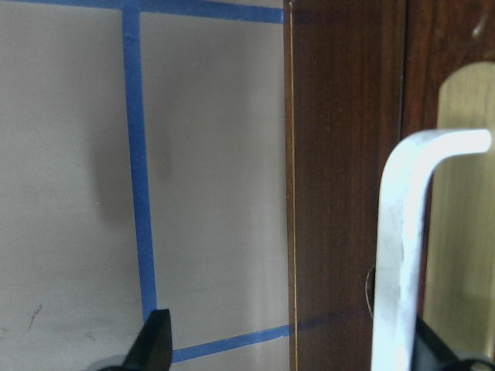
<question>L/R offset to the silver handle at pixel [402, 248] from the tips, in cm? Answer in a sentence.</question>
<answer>For the fingers to line up with the silver handle at pixel [402, 248], the hand should shift 3.6 cm right.</answer>
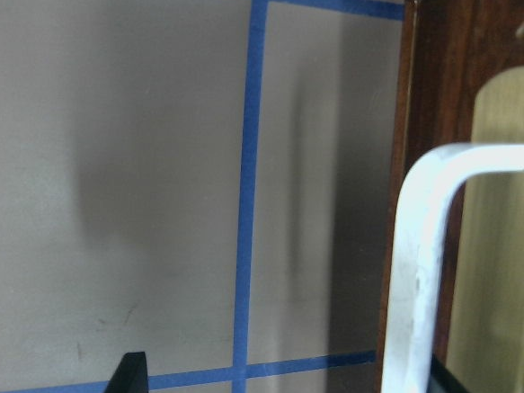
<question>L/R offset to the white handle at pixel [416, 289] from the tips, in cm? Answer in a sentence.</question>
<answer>For the fingers to line up with the white handle at pixel [416, 289], the hand should shift 4.4 cm right.</answer>
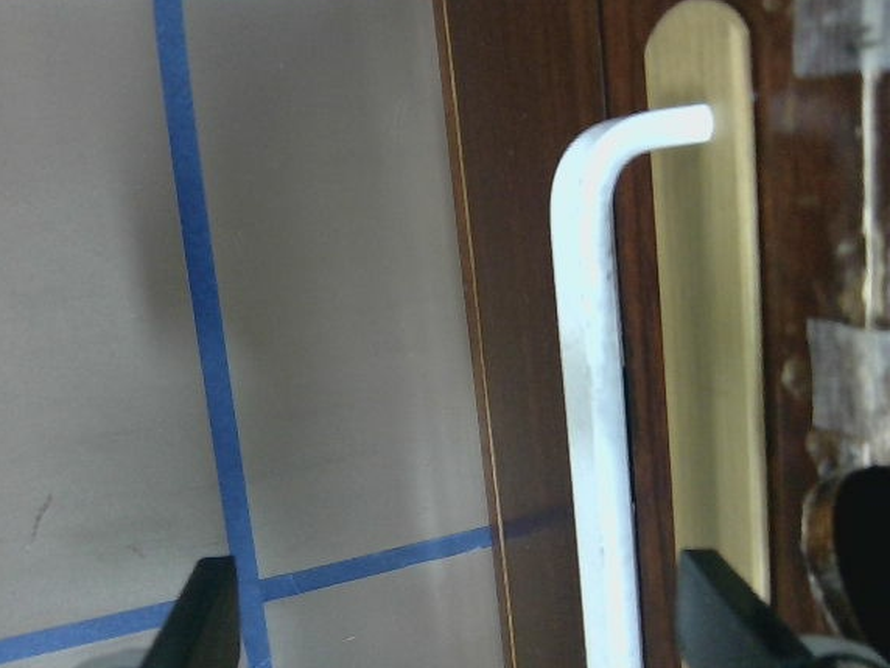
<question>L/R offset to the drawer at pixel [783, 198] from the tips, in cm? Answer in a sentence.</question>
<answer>For the fingers to line up with the drawer at pixel [783, 198], the hand should shift 6.0 cm right.</answer>
